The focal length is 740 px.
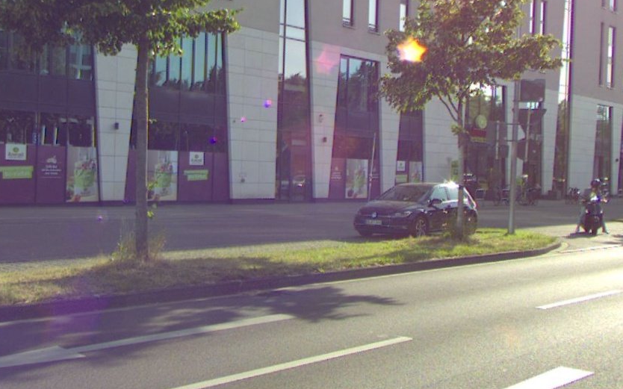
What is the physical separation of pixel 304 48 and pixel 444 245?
67.8 ft

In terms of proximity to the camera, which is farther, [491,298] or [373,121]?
[373,121]

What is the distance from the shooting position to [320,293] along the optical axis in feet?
32.7

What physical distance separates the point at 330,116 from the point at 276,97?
12.8 feet

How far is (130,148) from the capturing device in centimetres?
2650

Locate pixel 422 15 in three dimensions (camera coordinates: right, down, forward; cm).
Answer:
(255, -413, 1859)

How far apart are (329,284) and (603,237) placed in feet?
45.0

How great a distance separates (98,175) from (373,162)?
16.7 meters

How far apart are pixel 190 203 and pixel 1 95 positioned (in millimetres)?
9085

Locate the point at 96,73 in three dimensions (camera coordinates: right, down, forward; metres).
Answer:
(-7.45, -4.08, 25.00)

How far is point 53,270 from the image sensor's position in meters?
9.90

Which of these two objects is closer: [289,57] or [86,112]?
[86,112]

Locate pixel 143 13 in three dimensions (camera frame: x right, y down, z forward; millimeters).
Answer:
(-2247, -2343, 9713)

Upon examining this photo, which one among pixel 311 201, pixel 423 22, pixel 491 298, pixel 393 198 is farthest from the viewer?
pixel 311 201

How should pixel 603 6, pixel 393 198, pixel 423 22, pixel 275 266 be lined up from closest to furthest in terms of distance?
pixel 275 266 < pixel 423 22 < pixel 393 198 < pixel 603 6

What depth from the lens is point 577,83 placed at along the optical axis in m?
57.4

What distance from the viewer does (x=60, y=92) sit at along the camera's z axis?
24.0 metres

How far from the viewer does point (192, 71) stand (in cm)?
2865

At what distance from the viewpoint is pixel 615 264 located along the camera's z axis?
15551mm

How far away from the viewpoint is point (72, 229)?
17.6 metres

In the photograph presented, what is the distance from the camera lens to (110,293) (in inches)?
329

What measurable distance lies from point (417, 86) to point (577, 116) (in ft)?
139

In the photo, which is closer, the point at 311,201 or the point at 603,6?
the point at 311,201
